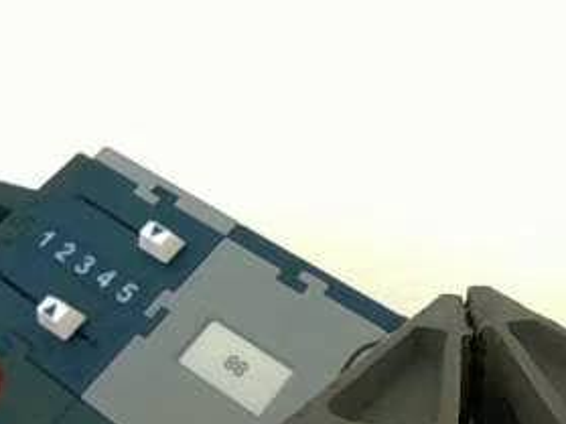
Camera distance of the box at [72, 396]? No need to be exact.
~41 cm.
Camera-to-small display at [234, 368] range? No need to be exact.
~40 cm.
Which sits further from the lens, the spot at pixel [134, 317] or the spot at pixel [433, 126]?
The spot at pixel [433, 126].
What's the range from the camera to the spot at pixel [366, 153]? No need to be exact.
~56 cm.
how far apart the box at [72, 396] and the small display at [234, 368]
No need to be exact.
~7 cm.
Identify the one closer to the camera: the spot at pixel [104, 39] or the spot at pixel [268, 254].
The spot at pixel [268, 254].
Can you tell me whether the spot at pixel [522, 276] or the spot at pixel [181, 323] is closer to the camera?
The spot at pixel [181, 323].
